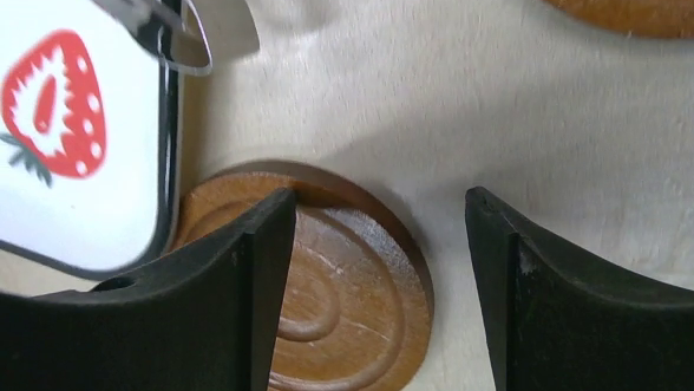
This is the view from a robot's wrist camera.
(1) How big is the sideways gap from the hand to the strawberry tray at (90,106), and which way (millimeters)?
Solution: 91 millimeters to the left
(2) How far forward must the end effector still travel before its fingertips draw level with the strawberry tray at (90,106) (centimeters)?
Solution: about 1.9 centimeters
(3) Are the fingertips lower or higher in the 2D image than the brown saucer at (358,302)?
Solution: higher
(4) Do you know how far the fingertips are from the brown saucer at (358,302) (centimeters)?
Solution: about 3.7 centimeters
